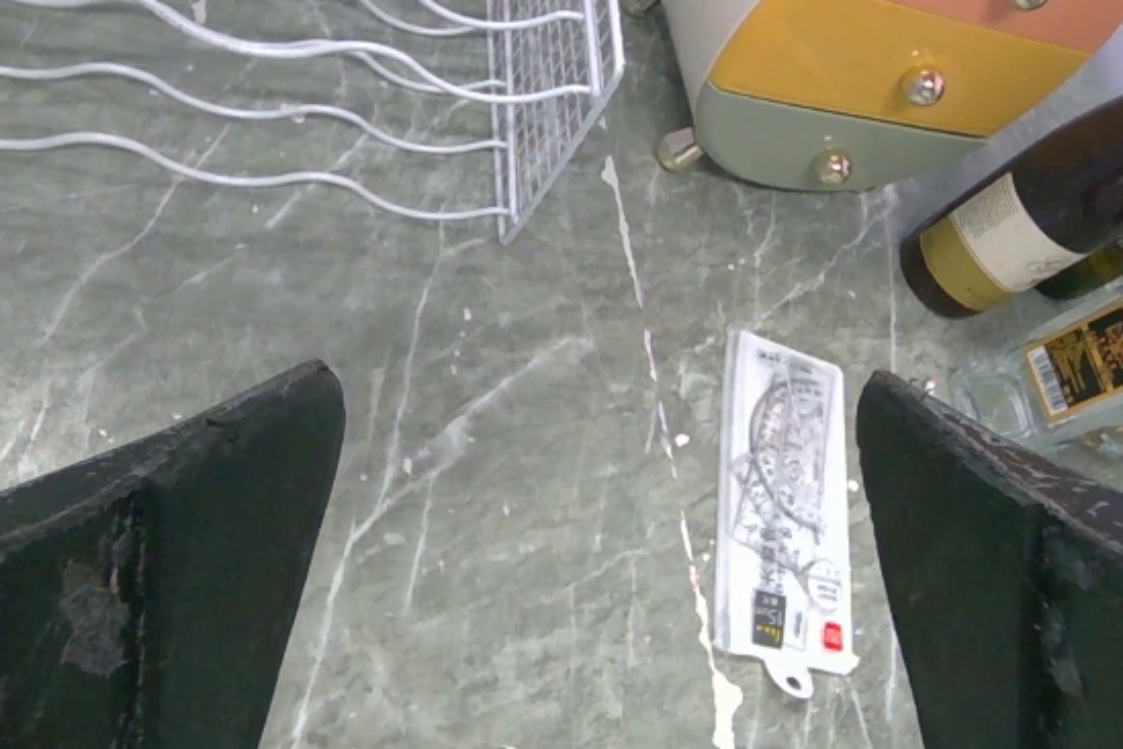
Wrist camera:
If y increases upward from the bottom of the image, is the y of the small white packet at (784, 574) minus the y of the wine bottle at (1115, 160) negative or positive?
negative
Which way would you flick the wine bottle at (1115, 160), right or left from the camera's view, to shrink its gap to the small white packet at (784, 574)?
left
To push the small white packet at (784, 574) off the nearer of the photo's left and right edges, which side of it do I poke, right or left?
left
